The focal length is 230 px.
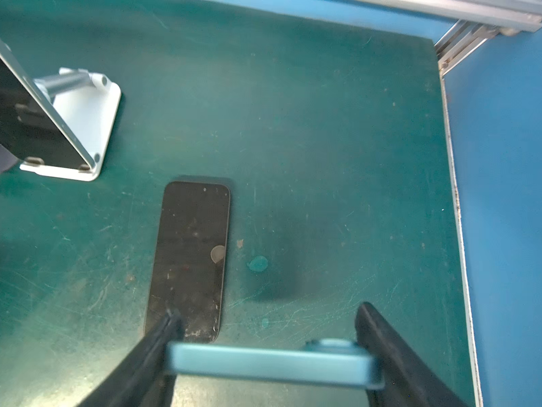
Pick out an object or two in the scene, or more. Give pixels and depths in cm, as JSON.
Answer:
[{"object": "dark phone", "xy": [190, 260], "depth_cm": 23.1}, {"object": "light-blue phone", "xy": [271, 365], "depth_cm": 6.7}]

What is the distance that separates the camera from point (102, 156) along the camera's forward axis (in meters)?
0.24

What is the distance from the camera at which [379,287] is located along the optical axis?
0.26 metres

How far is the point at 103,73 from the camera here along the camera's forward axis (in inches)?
10.16

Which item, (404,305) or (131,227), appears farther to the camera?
(404,305)

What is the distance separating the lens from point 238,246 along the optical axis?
0.813ft

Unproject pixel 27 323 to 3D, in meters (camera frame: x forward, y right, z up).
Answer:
(0.213, -0.226, -0.103)

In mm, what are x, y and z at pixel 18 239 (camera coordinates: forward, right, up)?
(222, -251, -33)

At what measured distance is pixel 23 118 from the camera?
167 millimetres

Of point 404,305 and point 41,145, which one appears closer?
point 41,145

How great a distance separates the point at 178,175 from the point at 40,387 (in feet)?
0.69

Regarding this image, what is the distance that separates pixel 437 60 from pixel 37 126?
473 millimetres

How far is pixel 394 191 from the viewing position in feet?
0.93

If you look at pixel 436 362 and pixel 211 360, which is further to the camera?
pixel 436 362

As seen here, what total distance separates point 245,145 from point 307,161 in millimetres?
76

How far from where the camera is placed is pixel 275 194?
0.860ft

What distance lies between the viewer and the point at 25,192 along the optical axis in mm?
229

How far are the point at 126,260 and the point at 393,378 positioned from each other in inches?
9.58
